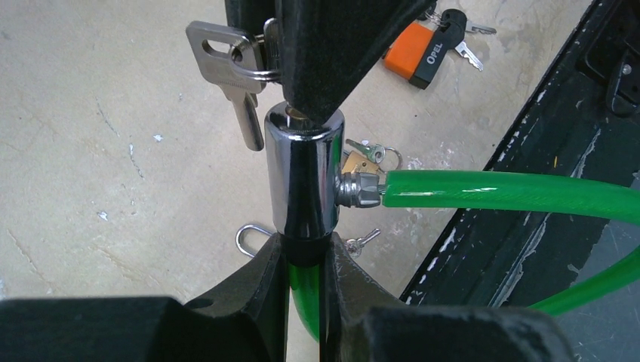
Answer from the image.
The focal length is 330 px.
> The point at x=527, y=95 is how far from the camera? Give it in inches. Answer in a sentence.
The depth of the point at x=527, y=95 is 11.5 in.
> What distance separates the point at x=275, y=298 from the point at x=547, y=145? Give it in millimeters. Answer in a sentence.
From the point at x=275, y=298 to the point at x=547, y=145 it is 299 mm.
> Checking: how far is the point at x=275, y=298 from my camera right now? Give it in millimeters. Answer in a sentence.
In camera coordinates, the point at x=275, y=298 has a depth of 86 mm.
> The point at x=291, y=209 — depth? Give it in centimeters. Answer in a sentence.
The distance between the lens and the point at x=291, y=209 is 10.2 cm.
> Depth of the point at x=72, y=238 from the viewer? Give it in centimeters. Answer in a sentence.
Looking through the camera, the point at x=72, y=238 is about 23.9 cm away.
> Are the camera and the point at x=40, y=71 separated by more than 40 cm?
No
